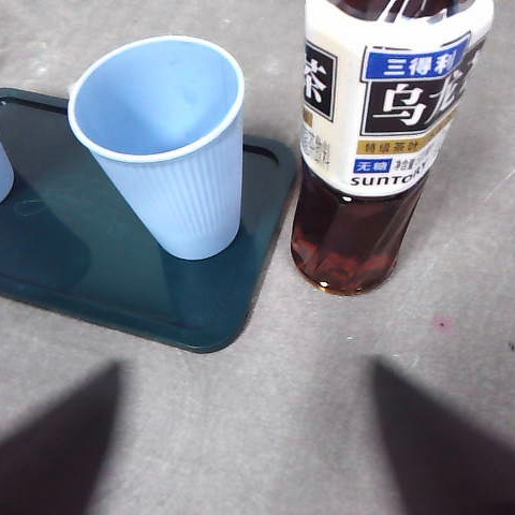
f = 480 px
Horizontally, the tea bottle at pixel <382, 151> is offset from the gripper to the right.
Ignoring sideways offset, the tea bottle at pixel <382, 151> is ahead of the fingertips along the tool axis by 8.2 cm.
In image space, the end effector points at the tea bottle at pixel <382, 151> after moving up.
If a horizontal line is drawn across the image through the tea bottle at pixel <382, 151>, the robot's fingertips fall below it.
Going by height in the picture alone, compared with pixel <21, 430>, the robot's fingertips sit higher.
